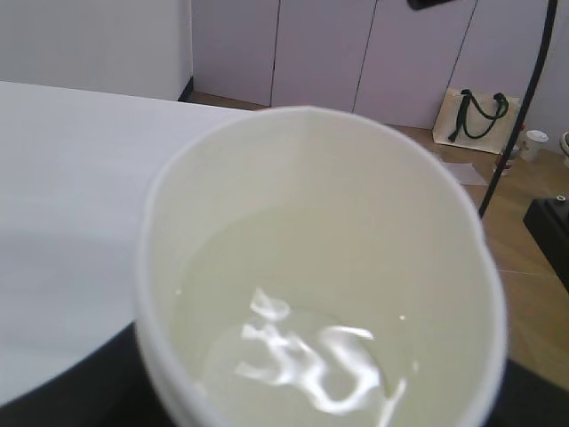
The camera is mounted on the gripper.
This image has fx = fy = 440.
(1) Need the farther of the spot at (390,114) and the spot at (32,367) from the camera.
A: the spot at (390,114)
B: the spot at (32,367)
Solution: A
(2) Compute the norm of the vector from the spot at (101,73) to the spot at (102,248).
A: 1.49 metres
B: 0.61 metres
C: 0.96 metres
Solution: C
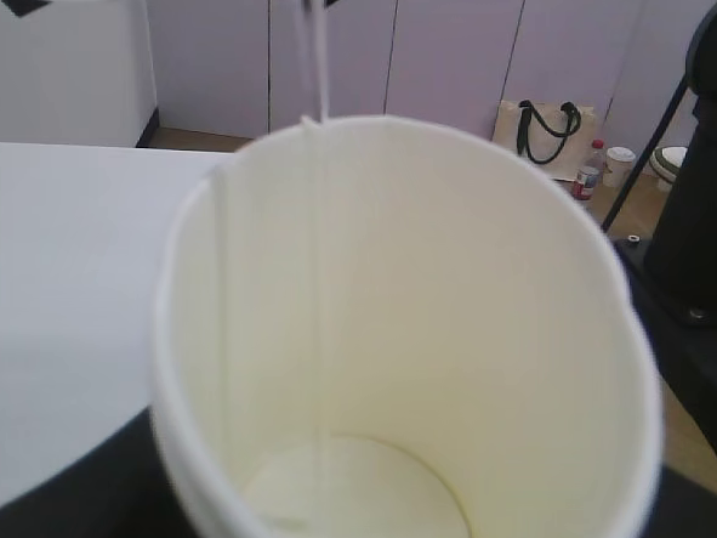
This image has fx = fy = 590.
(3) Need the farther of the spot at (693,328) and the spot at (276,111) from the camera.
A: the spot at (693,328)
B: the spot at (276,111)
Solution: B
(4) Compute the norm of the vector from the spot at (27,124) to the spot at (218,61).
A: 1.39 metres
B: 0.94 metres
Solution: B
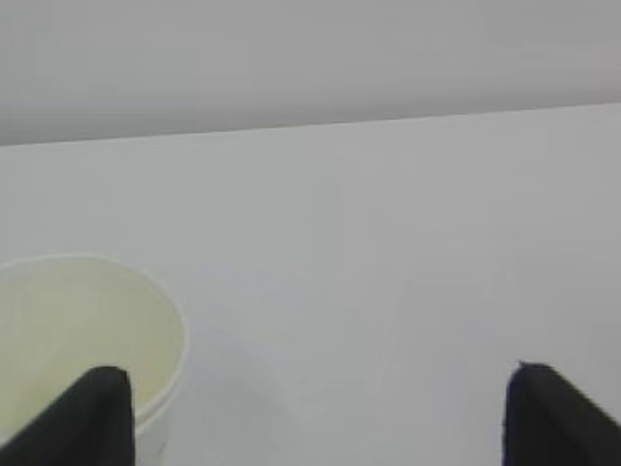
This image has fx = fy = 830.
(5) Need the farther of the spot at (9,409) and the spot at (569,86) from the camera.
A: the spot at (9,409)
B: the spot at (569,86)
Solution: B
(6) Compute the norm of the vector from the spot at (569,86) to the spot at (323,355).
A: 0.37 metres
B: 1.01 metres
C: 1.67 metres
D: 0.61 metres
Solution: A
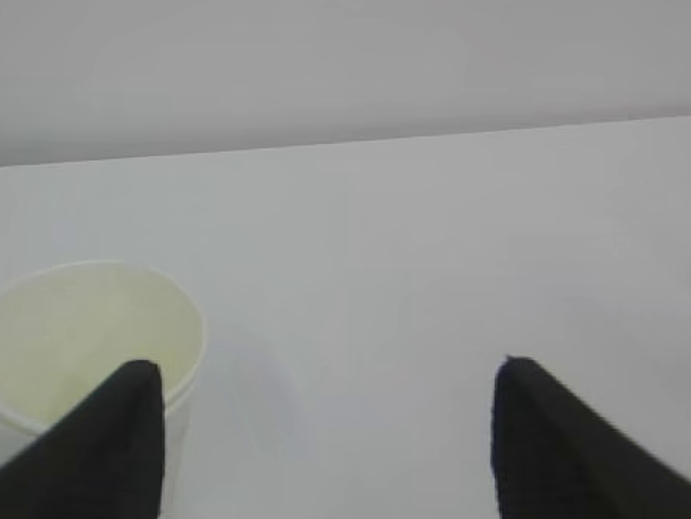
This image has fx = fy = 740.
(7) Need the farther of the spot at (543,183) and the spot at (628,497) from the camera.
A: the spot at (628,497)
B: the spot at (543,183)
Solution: B
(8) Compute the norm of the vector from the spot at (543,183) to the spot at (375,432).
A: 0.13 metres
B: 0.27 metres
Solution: B
